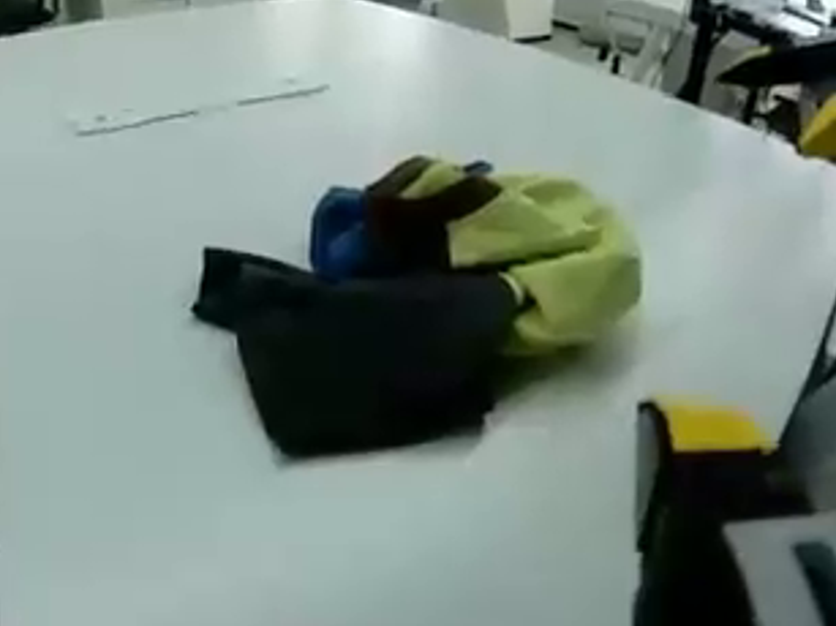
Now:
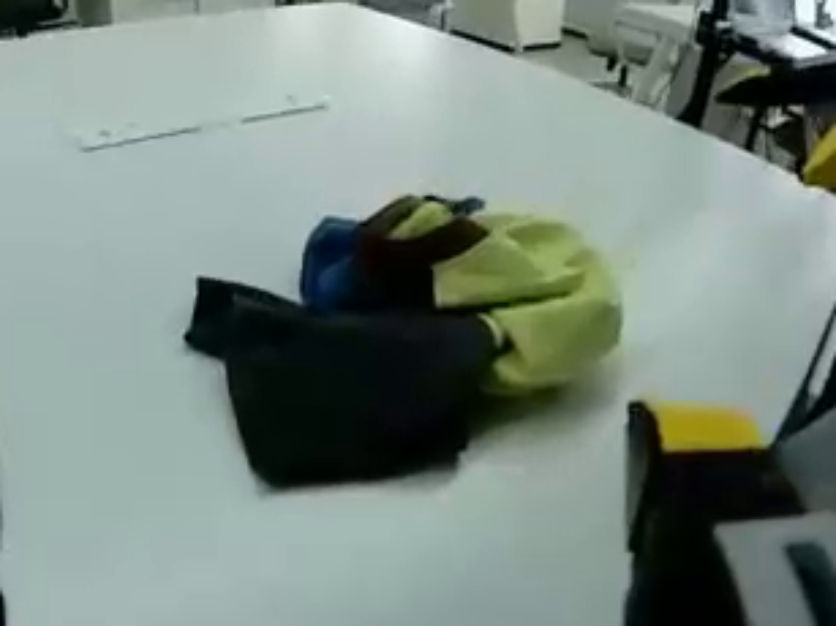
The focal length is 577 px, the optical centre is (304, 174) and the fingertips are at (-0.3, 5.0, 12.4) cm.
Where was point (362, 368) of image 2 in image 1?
[379, 331]
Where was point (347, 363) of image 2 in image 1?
[361, 328]
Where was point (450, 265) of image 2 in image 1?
[465, 222]
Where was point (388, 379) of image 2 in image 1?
[406, 341]
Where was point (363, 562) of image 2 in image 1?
[388, 534]
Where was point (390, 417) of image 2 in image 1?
[409, 382]
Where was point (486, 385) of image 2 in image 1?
[505, 346]
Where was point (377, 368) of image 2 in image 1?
[394, 330]
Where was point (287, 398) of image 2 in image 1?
[301, 368]
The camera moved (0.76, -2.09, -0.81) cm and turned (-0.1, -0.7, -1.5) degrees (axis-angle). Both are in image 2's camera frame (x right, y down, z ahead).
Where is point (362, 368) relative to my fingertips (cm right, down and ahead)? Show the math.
Same point in image 1: (379, 331)
Lens distortion: too large to triangulate
Depth: about 27.4 cm
Right of the camera: about 2.9 cm
Down from the camera: about 9.6 cm
Offset = (right, down, depth) - fingertips = (2.9, 9.6, 27.4) - (-0.3, 5.0, 12.4) = (3.2, 4.6, 15.0) cm
Between the fingers? no
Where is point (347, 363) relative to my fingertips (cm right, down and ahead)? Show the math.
Same point in image 1: (361, 328)
Lens distortion: too large to triangulate
Depth: about 27.7 cm
Right of the camera: about 2.1 cm
Down from the camera: about 9.5 cm
Offset = (right, down, depth) - fingertips = (2.1, 9.5, 27.7) - (-0.3, 5.0, 12.4) = (2.4, 4.5, 15.3) cm
Between the fingers? no
